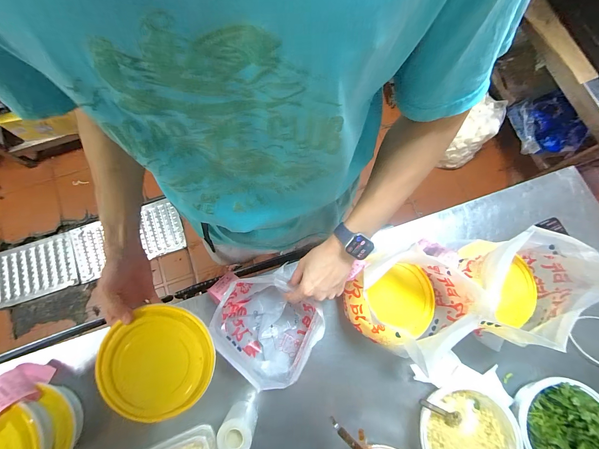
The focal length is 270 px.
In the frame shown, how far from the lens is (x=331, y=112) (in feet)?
0.726

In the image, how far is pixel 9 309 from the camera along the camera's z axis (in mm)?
1345

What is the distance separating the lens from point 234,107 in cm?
21.5

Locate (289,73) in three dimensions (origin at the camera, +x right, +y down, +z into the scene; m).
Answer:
(-0.007, -0.104, 0.188)

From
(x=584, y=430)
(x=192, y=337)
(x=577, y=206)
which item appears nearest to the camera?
(x=192, y=337)

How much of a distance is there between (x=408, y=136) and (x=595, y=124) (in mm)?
1322

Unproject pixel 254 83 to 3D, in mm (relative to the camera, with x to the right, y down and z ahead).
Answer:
(-33, -103, 197)

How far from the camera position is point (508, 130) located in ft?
5.291

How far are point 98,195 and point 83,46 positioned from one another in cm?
30.4

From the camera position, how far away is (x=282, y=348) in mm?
534

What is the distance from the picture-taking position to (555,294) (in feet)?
1.640

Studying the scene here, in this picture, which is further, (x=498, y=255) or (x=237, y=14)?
(x=498, y=255)

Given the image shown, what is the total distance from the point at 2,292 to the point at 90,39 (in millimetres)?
1915

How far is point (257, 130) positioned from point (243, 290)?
0.369 metres

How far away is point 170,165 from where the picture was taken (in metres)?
0.255

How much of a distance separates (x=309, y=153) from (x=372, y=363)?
49.4 cm

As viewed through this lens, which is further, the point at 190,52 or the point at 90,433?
the point at 90,433

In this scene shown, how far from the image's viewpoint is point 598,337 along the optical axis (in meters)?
0.575

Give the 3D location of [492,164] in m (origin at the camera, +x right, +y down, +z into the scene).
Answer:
(1.152, -0.361, 1.642)

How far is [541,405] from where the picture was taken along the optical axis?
0.500m

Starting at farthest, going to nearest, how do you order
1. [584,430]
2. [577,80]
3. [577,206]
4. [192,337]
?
1. [577,80]
2. [577,206]
3. [584,430]
4. [192,337]

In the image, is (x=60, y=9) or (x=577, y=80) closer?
(x=60, y=9)

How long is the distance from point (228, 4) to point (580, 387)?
780 millimetres
